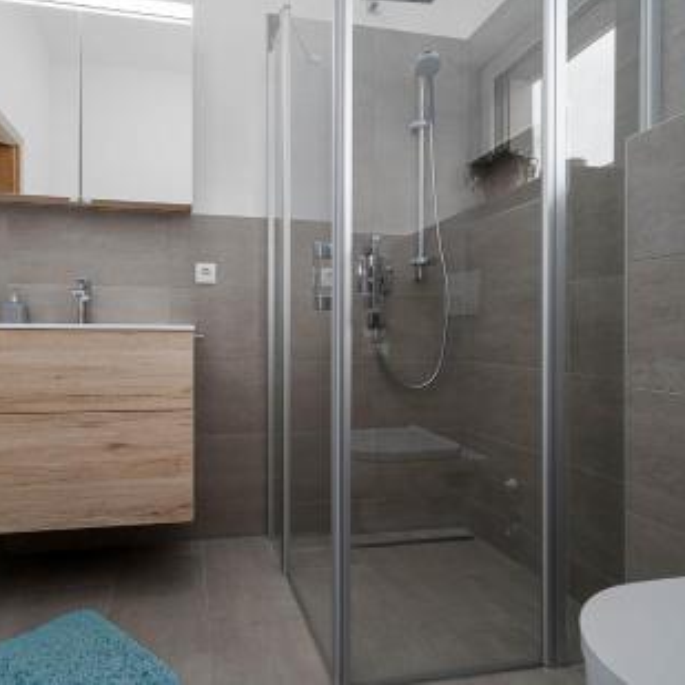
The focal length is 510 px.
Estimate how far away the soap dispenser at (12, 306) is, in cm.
189.2
